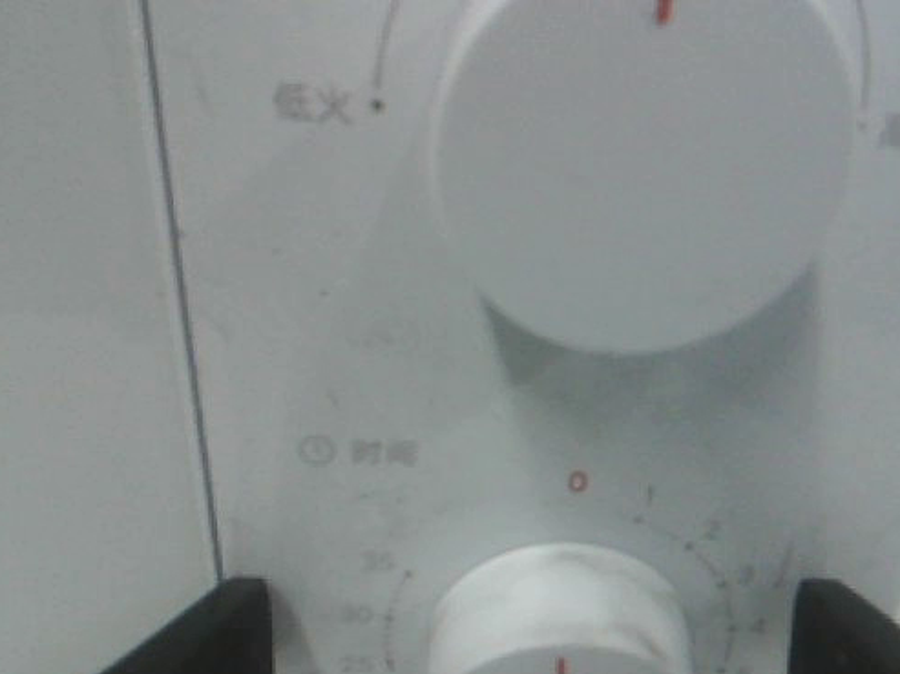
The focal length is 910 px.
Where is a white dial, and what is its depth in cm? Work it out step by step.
Position in the image: (638, 168)
Endpoints: (431, 176), (846, 176)
Span in pixels = 846 − 431 = 415 px
Actual span ≈ 3.6 cm
Distance = focal length × actual span / span in pixels = 910 × 3.6 / 415 = 7.9 cm
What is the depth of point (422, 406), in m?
0.109
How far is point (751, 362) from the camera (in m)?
0.107
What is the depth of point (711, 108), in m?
0.076
